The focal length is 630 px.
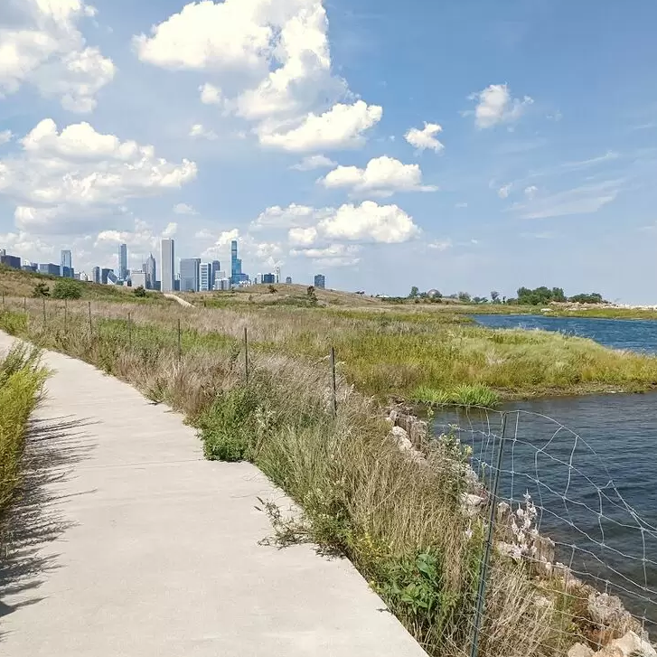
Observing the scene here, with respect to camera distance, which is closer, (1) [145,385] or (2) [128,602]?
(2) [128,602]

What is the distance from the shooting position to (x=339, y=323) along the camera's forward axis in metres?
29.4

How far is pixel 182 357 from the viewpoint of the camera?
41.2ft

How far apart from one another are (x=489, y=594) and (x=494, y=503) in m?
0.74

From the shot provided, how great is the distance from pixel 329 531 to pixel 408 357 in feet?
54.7

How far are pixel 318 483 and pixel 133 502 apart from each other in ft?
5.75

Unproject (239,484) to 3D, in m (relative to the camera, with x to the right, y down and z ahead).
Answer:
(-0.90, 1.60, 6.41)

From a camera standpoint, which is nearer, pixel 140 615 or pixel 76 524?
pixel 140 615

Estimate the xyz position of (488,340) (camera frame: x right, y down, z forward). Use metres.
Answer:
(6.70, 0.50, 26.53)

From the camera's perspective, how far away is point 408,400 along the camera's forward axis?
17477 millimetres

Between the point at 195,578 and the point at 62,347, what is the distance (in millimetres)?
16730

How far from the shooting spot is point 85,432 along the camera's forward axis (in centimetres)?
869

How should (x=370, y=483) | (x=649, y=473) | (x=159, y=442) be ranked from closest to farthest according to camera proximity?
(x=370, y=483)
(x=159, y=442)
(x=649, y=473)

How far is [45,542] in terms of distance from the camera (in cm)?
481

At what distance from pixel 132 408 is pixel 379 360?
11.3 m

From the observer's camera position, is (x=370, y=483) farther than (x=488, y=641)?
Yes

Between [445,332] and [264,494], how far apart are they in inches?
956

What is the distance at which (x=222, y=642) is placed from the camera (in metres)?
3.40

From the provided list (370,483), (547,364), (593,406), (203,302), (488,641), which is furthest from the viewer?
(203,302)

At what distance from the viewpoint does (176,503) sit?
5.79m

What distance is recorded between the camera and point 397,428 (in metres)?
11.0

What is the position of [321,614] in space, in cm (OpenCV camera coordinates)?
(-4, 171, 375)

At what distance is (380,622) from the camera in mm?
3676
